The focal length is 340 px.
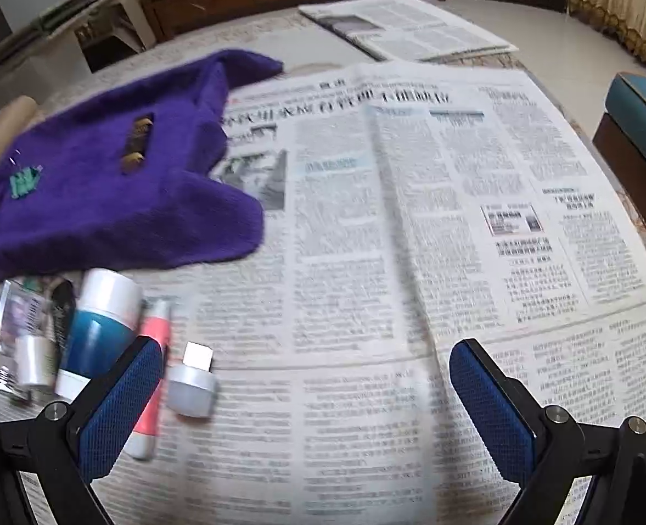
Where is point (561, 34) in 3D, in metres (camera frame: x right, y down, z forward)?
(1.442, -1.305, 1.276)

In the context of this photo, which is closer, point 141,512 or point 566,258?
point 141,512

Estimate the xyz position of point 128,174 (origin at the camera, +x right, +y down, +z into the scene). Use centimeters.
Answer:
(-16.4, -7.2, 24.5)

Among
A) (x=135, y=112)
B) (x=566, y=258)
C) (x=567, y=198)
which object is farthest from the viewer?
(x=135, y=112)

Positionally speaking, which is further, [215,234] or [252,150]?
[252,150]

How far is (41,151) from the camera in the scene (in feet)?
0.995

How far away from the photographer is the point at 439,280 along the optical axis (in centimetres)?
16.7

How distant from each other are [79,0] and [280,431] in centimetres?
180.3

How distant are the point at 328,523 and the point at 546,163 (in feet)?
0.865

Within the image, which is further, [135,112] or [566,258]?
[135,112]

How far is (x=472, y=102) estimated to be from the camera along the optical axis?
0.249 meters

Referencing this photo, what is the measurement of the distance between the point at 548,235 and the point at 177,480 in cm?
24.6

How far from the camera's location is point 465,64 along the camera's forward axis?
28.6 centimetres

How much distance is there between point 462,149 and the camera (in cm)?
21.8

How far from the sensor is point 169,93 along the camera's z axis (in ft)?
0.964

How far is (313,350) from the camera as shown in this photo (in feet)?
0.527

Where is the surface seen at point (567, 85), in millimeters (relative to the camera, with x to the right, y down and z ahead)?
(1036, -708, 989)

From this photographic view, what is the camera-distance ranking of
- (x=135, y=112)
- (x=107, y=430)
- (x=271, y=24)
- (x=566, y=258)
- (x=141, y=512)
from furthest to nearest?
1. (x=271, y=24)
2. (x=135, y=112)
3. (x=566, y=258)
4. (x=141, y=512)
5. (x=107, y=430)

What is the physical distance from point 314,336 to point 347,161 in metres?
0.123

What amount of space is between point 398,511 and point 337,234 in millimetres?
149

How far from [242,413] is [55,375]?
0.124 meters

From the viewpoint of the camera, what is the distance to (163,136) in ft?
0.874

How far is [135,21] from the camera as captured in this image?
1.390m
